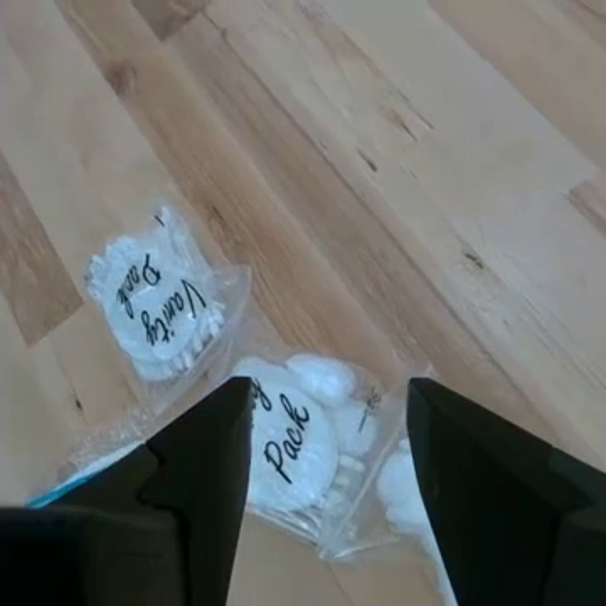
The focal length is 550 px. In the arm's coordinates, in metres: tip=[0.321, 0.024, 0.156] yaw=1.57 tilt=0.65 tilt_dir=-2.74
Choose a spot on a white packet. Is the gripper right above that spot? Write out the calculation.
White packet: pixel (295, 441)
Spot straight below the gripper: (399, 418)
Offset right in the picture ≈ -0.046 m
Offset up in the picture ≈ -0.011 m
Picture right, in the arm's axes = (cos(yaw), sin(yaw)) = (cos(1.57), sin(1.57)) = (0.001, 1.000)
Picture up, in the arm's axes = (-sin(yaw), cos(yaw)) = (-1.000, 0.001)
Move = offset right · picture right + offset up · picture up = -0.046 · (0.001, 1.000) + (-0.011) · (-1.000, 0.001) = (0.011, -0.046) m
Goal = tip + move = (0.321, 0.024) + (0.011, -0.046) = (0.332, -0.022) m
Distance to move = √(0.011² + (-0.046)²) = 0.047 m
Lined up (within 0.02 m)? 0.047 ≥ 0.02, so no
